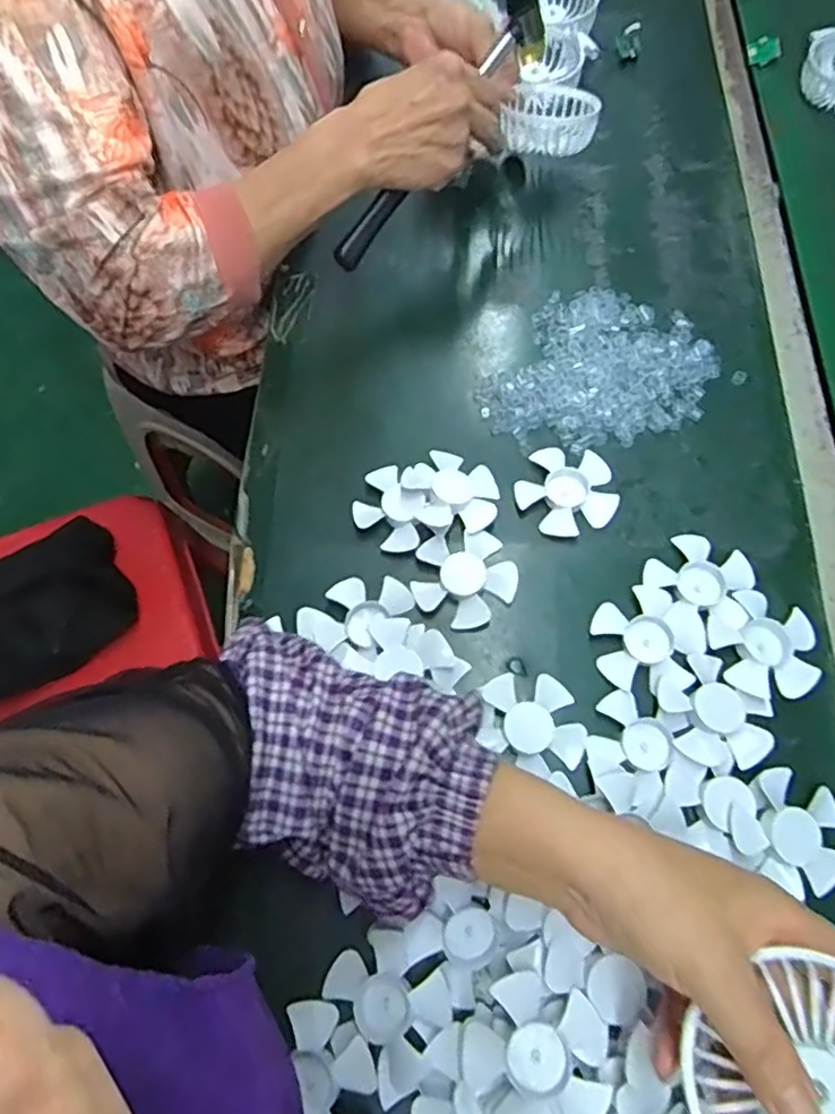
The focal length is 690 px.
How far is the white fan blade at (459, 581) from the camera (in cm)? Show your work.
Opposite edges: (412, 587), (517, 587)
True span ≈ 7.1 cm
Apparent span = 517 - 412 = 105 px
Distance = focal length · true span / apparent span = 690 · 7.1 / 105 = 46.7 cm
